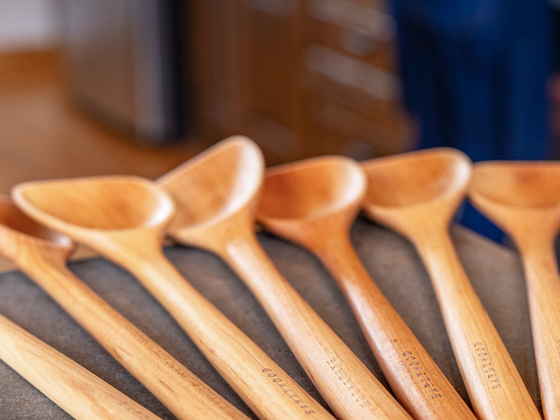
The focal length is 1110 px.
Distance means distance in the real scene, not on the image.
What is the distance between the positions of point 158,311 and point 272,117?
8.60 ft

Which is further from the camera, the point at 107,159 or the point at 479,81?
the point at 107,159

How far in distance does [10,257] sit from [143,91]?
305 centimetres

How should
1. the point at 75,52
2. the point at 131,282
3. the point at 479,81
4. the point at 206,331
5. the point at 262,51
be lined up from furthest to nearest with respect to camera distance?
1. the point at 75,52
2. the point at 262,51
3. the point at 479,81
4. the point at 131,282
5. the point at 206,331

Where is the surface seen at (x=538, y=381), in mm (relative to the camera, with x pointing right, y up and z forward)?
(128, -85, 546)

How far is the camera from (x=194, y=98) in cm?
370

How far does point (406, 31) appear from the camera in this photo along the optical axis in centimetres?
216

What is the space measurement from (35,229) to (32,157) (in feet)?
10.0

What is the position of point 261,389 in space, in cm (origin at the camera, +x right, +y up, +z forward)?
(-1, -8, 51)

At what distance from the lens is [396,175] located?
0.77 m

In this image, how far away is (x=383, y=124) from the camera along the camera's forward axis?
2715 millimetres

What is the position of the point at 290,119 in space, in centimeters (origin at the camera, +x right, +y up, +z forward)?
(3, 26, 315)

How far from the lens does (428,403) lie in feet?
1.64

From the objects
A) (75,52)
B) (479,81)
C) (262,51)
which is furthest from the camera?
(75,52)

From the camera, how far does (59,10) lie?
402 centimetres

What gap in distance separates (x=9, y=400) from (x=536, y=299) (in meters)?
0.28

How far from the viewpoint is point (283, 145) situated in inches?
127

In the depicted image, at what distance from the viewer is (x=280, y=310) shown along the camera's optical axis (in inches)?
23.4

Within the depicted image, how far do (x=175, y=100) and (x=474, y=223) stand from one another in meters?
1.83

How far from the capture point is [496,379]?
52 centimetres

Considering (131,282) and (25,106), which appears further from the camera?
(25,106)

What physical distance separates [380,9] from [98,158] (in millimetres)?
1391

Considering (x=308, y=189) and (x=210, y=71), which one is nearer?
(x=308, y=189)
